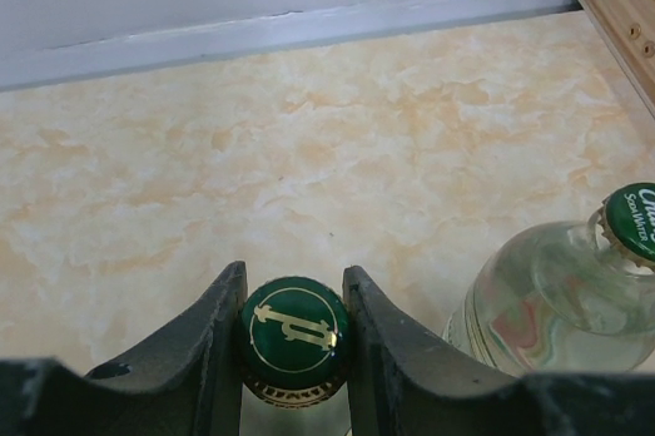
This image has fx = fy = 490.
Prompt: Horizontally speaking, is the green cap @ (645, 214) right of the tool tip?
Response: Yes

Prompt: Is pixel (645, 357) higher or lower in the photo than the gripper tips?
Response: Lower

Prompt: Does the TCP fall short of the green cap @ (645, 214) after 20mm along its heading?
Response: No

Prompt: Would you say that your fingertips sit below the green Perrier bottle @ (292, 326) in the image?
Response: No

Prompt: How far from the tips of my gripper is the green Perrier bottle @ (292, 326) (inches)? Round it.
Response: 2

